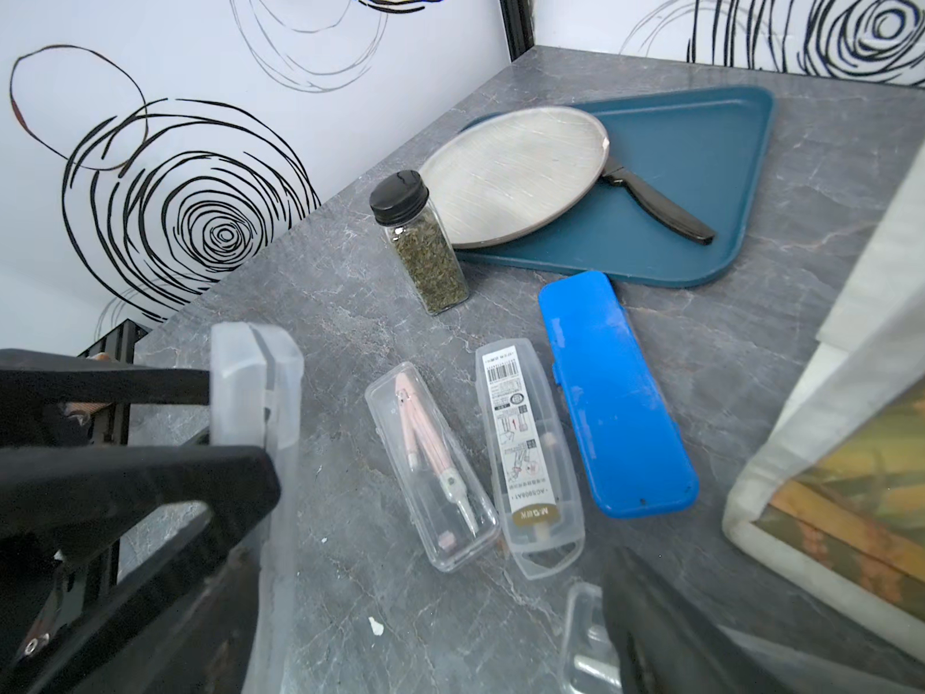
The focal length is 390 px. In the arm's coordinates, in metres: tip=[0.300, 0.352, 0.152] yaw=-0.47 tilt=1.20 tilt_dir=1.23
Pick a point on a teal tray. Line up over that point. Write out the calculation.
Teal tray: at (690, 140)
Where the gripper would land: (522, 640)
Error right in the picture ~ 0.199 m
Error up in the picture ~ 0.326 m
Picture right, in the arm's axes = (cos(yaw), sin(yaw)) = (cos(-0.47), sin(-0.47)) = (0.892, -0.453)
Picture up, in the arm's axes = (-sin(yaw), cos(yaw)) = (0.453, 0.892)
Move = error right * picture right + error up * picture up = 0.199 * (0.892, -0.453) + 0.326 * (0.453, 0.892) = (0.325, 0.201) m
New position = tip + move = (0.300, 0.352) + (0.325, 0.201) = (0.625, 0.553) m
Length of the move = sqrt(0.325**2 + 0.201**2) = 0.382 m
Lined up before moving (within 0.02 m)? 0.382 >= 0.02, so no
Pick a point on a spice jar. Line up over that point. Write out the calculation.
Spice jar: at (401, 206)
Where the gripper would land: (522, 640)
Error right in the picture ~ -0.034 m
Error up in the picture ~ 0.221 m
Picture right, in the arm's axes = (cos(yaw), sin(yaw)) = (cos(-0.47), sin(-0.47)) = (0.892, -0.453)
Picture up, in the arm's axes = (-sin(yaw), cos(yaw)) = (0.453, 0.892)
Move = error right * picture right + error up * picture up = -0.034 * (0.892, -0.453) + 0.221 * (0.453, 0.892) = (0.070, 0.213) m
New position = tip + move = (0.300, 0.352) + (0.070, 0.213) = (0.370, 0.565) m
Length of the move = sqrt(0.070**2 + 0.213**2) = 0.224 m
Lined up before moving (within 0.02 m)? 0.224 >= 0.02, so no
